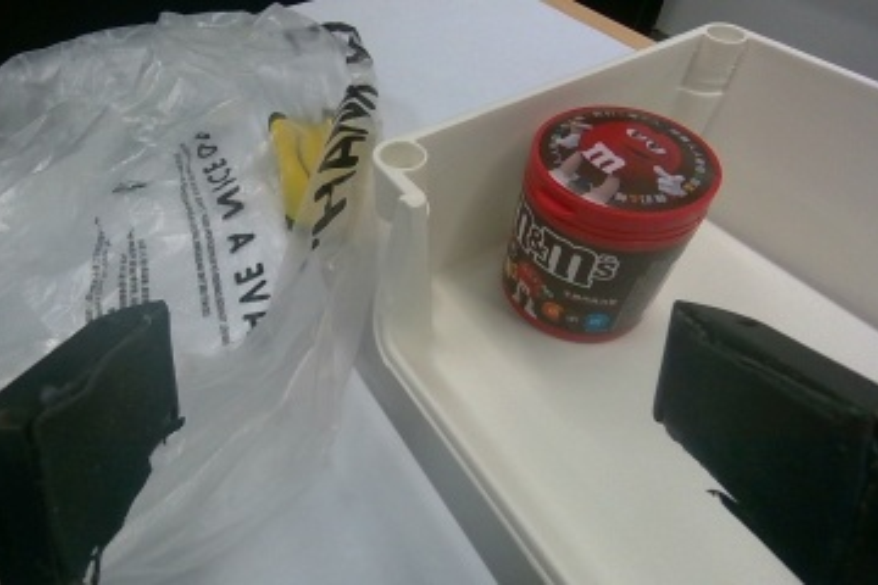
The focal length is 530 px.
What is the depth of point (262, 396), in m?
0.153
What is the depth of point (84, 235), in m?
0.268
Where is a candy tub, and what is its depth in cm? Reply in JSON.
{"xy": [603, 220], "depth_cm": 17.4}
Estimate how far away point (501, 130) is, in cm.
20.7
